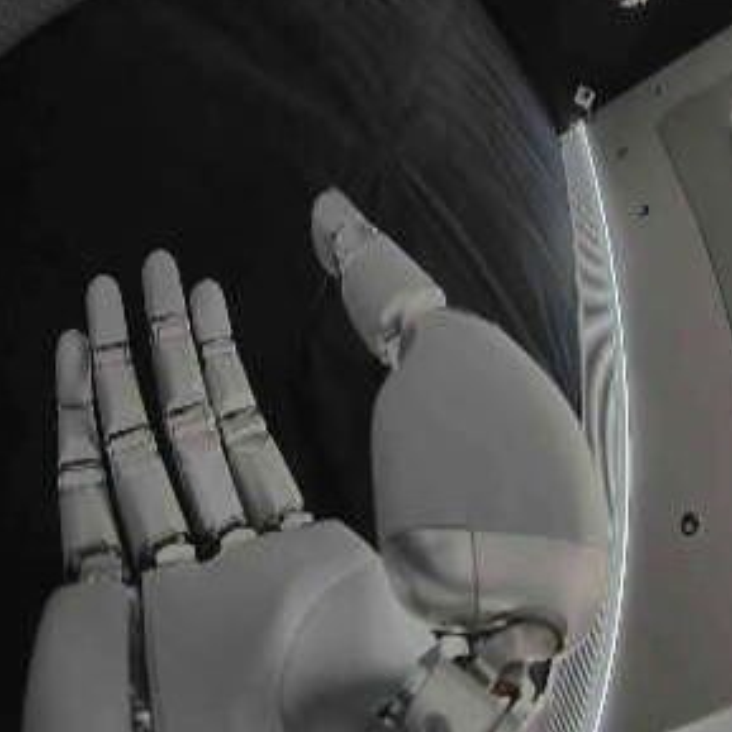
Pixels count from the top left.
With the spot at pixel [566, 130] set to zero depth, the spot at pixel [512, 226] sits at -1.0 m.
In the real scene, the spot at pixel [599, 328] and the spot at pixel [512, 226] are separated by 0.9 m, point to point.
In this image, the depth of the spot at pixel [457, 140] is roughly 1.1 m.
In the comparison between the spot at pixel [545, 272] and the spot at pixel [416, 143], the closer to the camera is the spot at pixel [416, 143].
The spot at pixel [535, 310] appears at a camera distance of 1.3 m.
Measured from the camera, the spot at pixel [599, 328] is 1.7 m away.
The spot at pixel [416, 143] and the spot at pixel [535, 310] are 0.8 m apart.
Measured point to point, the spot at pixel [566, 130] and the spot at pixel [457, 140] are 2.1 m apart.
